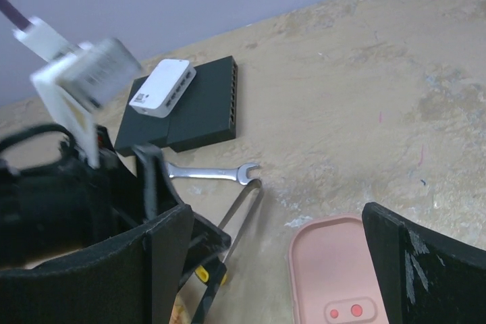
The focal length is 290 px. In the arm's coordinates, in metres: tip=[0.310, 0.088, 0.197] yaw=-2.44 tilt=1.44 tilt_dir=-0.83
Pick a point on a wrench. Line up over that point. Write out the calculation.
Wrench: pixel (237, 175)
Spot straight below the gripper: (336, 292)
Offset right in the image ≈ -0.112 m
Offset up in the image ≈ 0.152 m
Image right, in the arm's axes = (cos(yaw), sin(yaw)) = (cos(-2.44), sin(-2.44)) = (-0.764, -0.645)
Image up, in the arm's axes = (-sin(yaw), cos(yaw)) = (0.645, -0.764)
Move = offset right · image right + offset up · image up = -0.112 · (-0.764, -0.645) + 0.152 · (0.645, -0.764) = (0.184, -0.044) m
Goal = tip + move = (0.310, 0.088) + (0.184, -0.044) = (0.494, 0.044) m
Length of the move = √(0.184² + (-0.044)²) = 0.189 m
Already lined up (within 0.02 m)? 0.189 ≥ 0.02, so no
